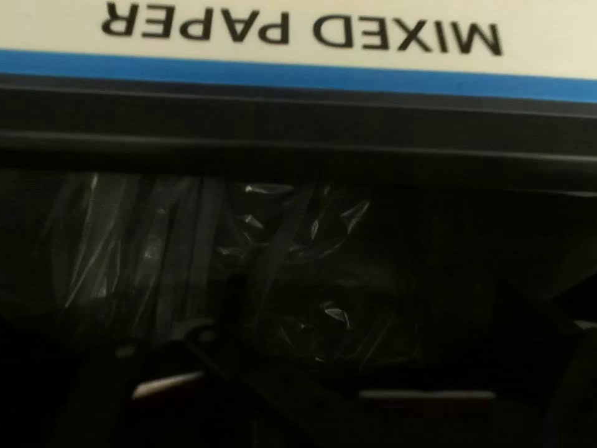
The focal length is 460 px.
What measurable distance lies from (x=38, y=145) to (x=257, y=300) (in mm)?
382

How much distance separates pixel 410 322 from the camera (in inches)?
20.06

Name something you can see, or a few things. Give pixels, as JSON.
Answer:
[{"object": "crinkled clear plastic liner", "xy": [97, 255]}]

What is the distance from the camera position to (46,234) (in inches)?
13.25

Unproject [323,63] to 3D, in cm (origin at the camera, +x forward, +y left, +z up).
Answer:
(16.2, -0.9, 5.7)

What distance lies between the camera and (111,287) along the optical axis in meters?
0.434

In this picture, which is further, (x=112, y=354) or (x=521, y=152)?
(x=521, y=152)

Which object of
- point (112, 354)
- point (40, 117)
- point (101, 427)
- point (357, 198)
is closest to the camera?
point (101, 427)

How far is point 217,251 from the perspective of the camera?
526 mm

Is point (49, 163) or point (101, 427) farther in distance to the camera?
point (49, 163)

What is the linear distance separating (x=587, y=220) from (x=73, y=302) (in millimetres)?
379

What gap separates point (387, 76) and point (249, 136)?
0.055m

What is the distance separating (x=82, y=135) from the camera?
14.1 centimetres

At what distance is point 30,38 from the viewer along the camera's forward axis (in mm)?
156

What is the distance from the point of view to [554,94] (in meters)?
0.164

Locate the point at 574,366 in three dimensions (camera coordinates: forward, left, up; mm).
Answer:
(99, -59, -31)

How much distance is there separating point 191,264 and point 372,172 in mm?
391

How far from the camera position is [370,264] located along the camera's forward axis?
1.750ft
